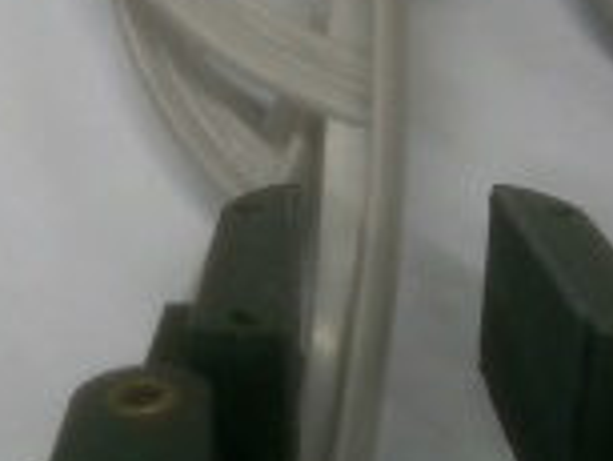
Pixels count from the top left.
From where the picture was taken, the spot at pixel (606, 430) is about 7 centimeters away.
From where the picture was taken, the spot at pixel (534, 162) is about 13 centimeters away.
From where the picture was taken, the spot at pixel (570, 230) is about 8 centimeters away.
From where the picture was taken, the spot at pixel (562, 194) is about 13 centimeters away.
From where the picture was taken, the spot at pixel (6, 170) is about 14 centimeters away.
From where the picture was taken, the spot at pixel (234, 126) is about 11 centimeters away.
